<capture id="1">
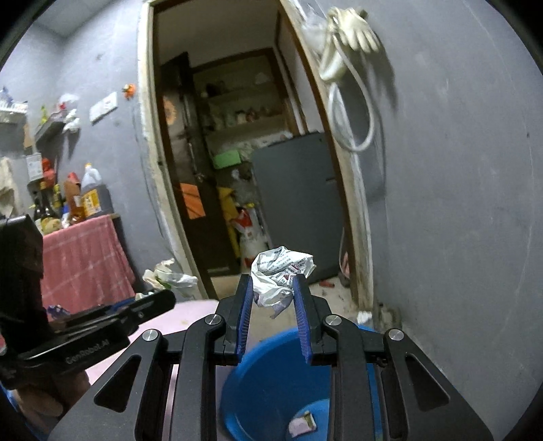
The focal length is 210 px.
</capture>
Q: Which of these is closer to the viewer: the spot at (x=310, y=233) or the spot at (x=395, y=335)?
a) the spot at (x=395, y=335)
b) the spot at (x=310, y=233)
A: a
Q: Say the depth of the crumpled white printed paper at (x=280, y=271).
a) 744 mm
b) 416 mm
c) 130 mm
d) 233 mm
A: c
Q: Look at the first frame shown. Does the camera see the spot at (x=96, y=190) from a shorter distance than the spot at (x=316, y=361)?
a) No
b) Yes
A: a
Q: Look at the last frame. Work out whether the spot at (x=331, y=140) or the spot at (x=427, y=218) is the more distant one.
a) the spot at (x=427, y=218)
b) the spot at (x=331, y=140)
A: b
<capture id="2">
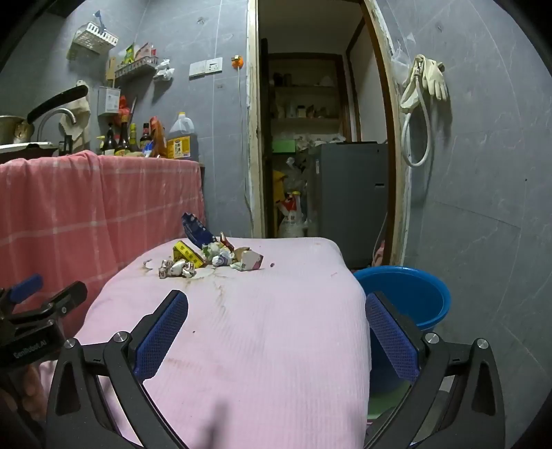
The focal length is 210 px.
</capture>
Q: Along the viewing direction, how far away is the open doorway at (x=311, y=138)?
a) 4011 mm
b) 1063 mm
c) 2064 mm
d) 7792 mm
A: c
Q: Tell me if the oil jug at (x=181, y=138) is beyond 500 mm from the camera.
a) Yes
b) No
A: a
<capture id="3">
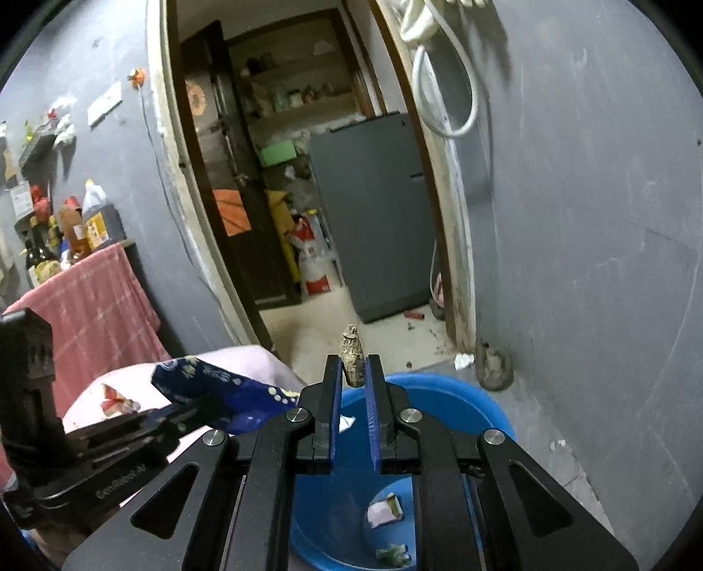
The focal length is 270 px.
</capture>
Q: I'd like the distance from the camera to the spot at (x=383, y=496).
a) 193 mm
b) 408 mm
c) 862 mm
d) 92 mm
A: b
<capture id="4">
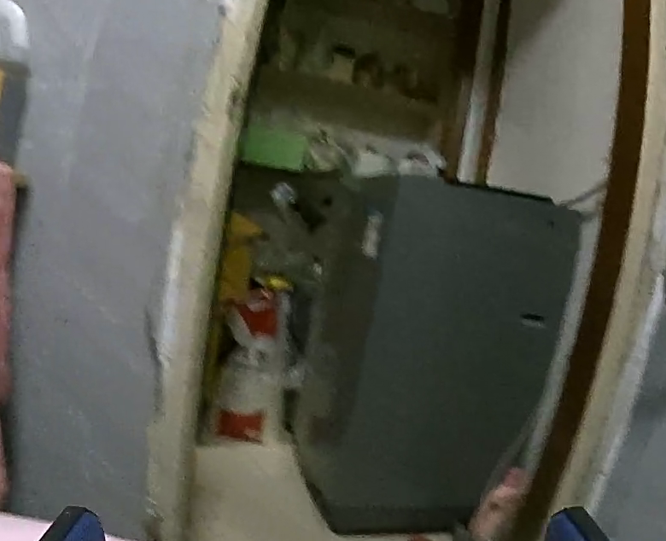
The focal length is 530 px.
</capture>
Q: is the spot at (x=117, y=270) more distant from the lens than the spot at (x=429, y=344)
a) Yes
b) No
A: b
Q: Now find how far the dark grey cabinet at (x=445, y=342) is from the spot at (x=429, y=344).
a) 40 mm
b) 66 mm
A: a
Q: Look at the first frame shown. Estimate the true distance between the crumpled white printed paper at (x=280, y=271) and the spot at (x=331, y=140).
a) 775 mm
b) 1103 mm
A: a
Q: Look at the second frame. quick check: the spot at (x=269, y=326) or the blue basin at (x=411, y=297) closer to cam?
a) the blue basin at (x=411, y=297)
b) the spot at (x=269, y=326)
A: b
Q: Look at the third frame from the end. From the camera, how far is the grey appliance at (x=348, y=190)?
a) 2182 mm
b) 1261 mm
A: b
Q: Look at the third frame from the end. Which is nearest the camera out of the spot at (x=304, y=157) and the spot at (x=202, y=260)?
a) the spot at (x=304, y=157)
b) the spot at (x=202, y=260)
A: b
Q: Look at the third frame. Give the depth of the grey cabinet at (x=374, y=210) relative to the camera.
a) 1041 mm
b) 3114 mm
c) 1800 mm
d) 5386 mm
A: a
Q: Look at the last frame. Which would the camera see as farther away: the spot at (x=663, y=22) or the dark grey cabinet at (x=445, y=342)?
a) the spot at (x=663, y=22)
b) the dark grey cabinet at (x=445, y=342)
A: b
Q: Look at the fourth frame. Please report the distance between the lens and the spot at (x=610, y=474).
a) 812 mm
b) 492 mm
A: a
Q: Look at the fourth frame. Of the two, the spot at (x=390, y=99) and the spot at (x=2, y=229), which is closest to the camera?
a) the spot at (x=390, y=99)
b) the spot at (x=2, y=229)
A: b
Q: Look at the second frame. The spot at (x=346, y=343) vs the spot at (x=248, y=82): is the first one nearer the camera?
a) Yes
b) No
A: a
